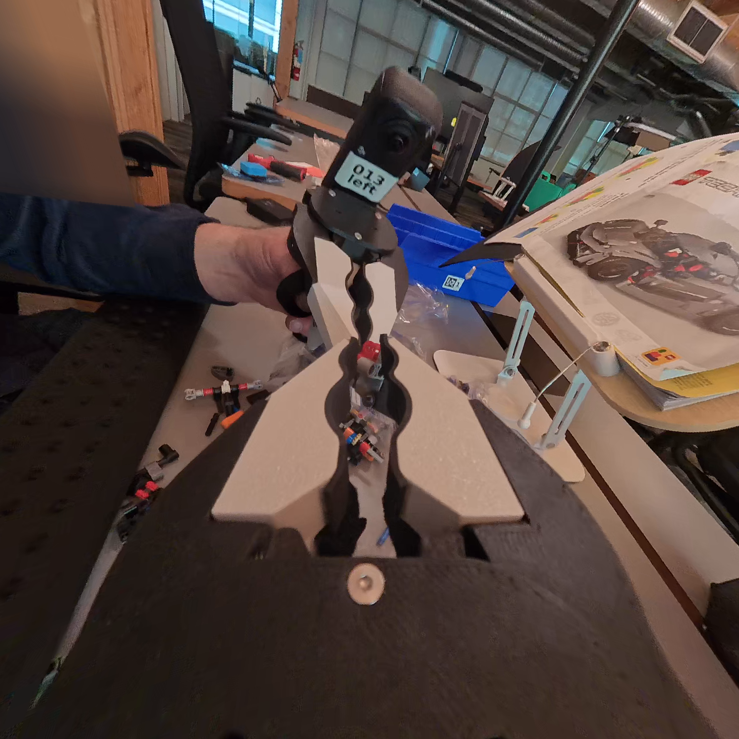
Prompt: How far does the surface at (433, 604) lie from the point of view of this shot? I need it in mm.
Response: approx. 47 mm

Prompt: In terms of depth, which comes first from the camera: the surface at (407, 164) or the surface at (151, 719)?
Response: the surface at (151, 719)

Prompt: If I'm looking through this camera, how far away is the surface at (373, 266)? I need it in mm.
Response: approx. 220 mm

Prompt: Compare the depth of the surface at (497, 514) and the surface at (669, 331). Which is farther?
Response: the surface at (669, 331)

